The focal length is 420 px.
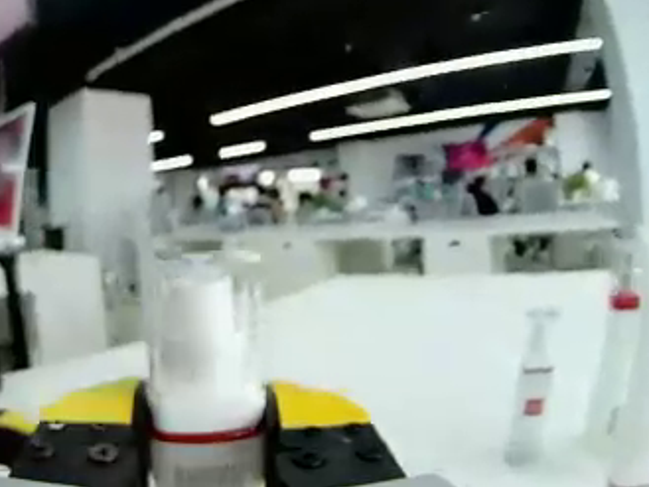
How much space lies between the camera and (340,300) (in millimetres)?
929

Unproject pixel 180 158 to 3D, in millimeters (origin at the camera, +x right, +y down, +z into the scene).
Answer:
(-1940, -1156, 5376)

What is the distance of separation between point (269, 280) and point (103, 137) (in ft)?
8.734

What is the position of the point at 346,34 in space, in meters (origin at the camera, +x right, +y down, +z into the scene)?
(0.311, -2.054, 3.842)

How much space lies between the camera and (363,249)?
11.229ft

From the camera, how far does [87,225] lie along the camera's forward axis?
383.6cm

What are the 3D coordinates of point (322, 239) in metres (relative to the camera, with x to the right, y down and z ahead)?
(-0.013, -0.027, 2.895)

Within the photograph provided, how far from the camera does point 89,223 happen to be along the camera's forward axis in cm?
385.3

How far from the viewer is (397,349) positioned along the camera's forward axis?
1.954 ft

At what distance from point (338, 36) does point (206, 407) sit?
4340mm

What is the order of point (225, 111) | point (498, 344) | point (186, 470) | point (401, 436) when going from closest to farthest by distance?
1. point (186, 470)
2. point (401, 436)
3. point (498, 344)
4. point (225, 111)

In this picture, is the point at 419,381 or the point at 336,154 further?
the point at 336,154

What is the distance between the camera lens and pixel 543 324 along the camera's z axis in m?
0.283

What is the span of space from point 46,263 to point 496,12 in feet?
13.746

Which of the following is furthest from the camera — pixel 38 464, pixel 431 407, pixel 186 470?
pixel 431 407

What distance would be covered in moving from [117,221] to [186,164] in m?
1.626

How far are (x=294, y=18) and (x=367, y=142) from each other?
2173 mm

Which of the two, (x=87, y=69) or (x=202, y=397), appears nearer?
(x=202, y=397)

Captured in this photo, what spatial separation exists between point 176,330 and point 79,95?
189.36 inches

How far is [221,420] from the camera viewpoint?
8.9cm

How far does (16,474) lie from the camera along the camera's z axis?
5.0 centimetres

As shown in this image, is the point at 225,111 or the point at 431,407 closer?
the point at 431,407

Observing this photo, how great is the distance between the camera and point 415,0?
324.0 cm
